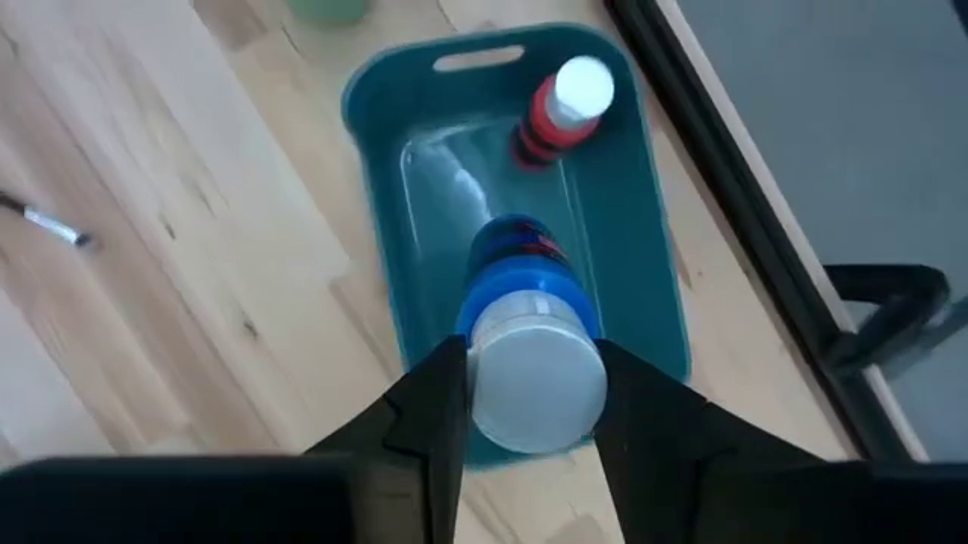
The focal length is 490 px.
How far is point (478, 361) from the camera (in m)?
0.089
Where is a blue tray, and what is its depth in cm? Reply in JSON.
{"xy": [428, 118], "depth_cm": 30.0}
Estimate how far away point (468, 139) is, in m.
0.310
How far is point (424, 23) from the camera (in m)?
0.310
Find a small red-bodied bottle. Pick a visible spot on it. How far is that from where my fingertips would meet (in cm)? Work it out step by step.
Where the fingertips would meet: pixel (532, 358), depth ≈ 10.9 cm
Small red-bodied bottle: pixel (572, 97), depth ≈ 21.7 cm
Ahead = object depth − fingertip depth = 21.7 − 10.9 = 10.8 cm
Right of the fingertips ≈ 2.8 cm
Down from the fingertips ≈ -9.7 cm
Distance = √(ahead² + right² + down²) = √(10.8² + 2.8² + (-9.7)²) = 14.8 cm
